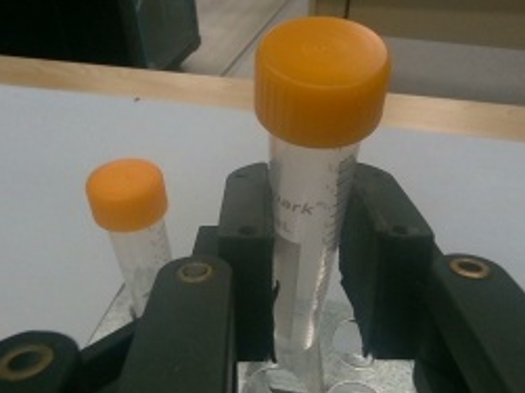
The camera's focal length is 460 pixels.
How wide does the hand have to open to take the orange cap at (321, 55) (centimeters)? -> 1.8
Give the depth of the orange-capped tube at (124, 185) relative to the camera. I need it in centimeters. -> 12.2
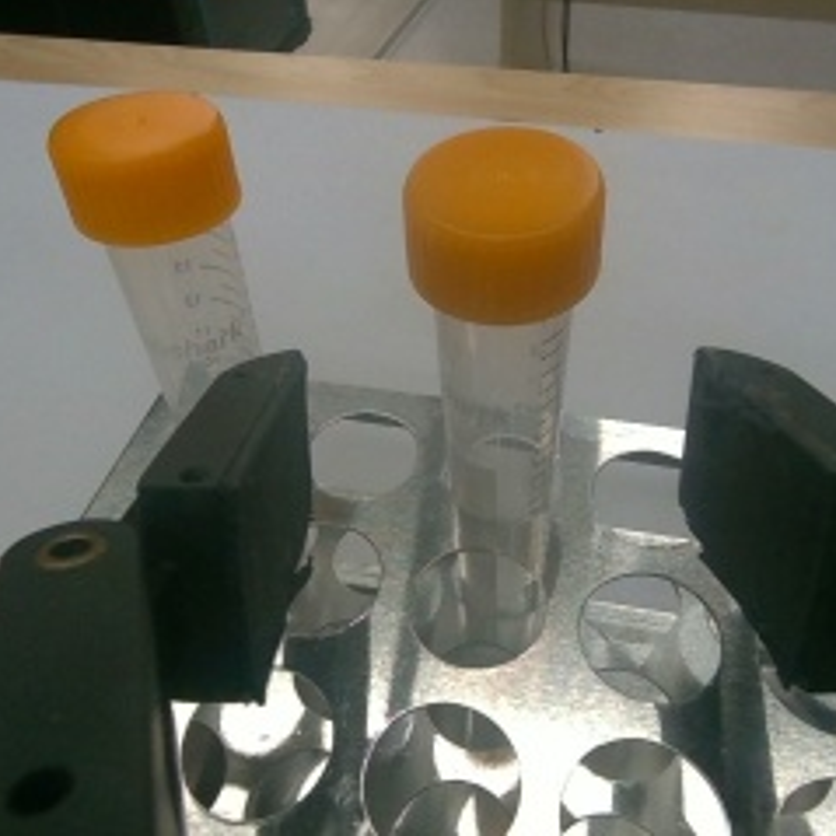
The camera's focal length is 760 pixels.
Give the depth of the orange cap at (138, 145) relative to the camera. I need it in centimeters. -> 8.7
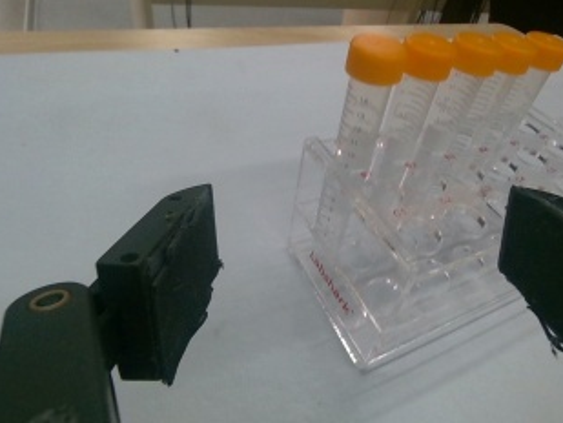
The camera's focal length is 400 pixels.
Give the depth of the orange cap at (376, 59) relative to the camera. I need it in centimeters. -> 13.7
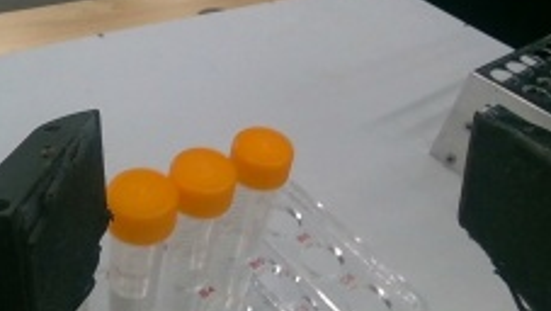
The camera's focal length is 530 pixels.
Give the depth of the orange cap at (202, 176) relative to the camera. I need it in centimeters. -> 15.8
